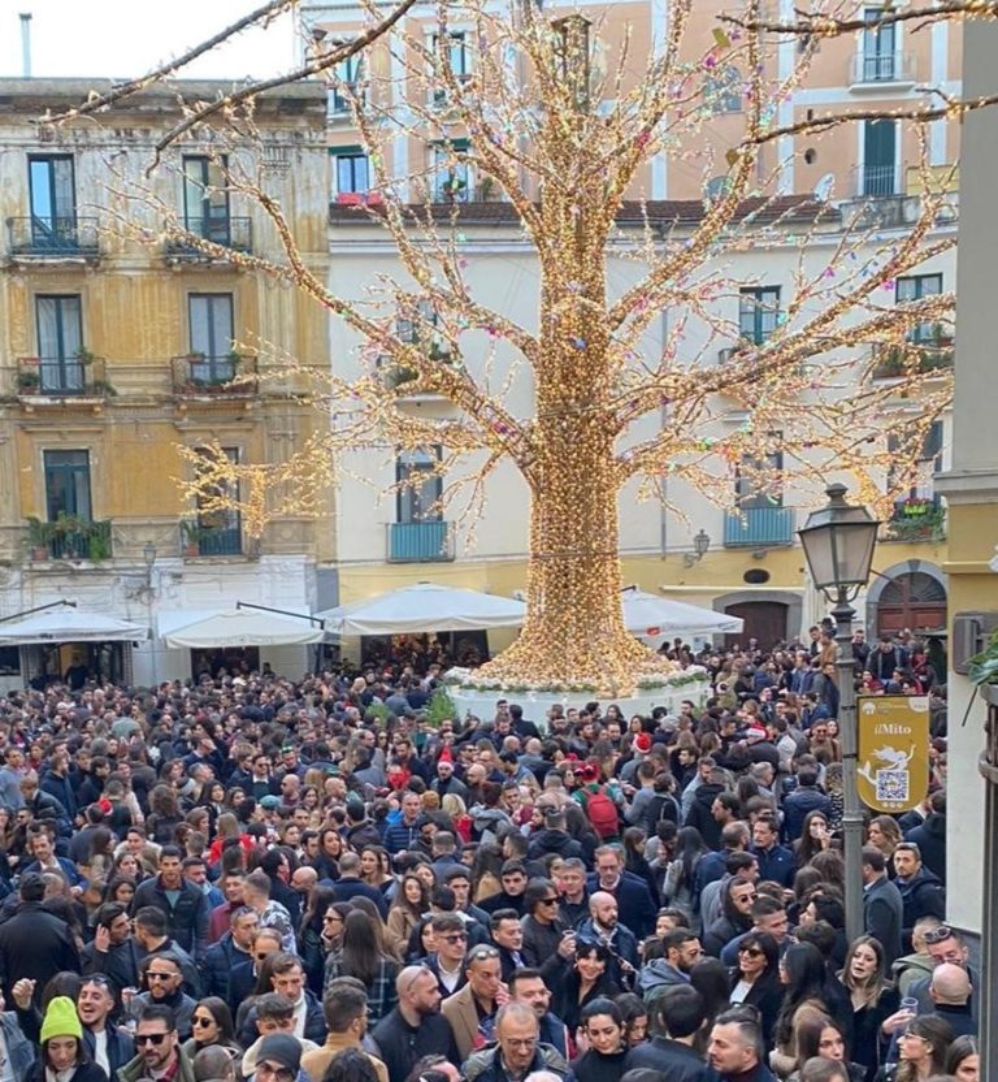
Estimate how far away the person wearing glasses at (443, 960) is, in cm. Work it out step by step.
Endpoints: (454, 912), (442, 998)
Real size: about 39.9 cm
Size in pixels = sqrt((454 - 442)^2 + (998 - 912)^2) = 87 px
Focal length: about 1360 px
Depth = focal length * real size / size in pixels = 1360 * 39.9 / 87 = 623.7 cm
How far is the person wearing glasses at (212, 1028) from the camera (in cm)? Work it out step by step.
Endpoints: (217, 997), (192, 1059)
Real size: about 27.2 cm
Size in pixels = sqrt((217 - 192)^2 + (1059 - 997)^2) = 67 px
Depth = focal length * real size / size in pixels = 1360 * 27.2 / 67 = 552.1 cm
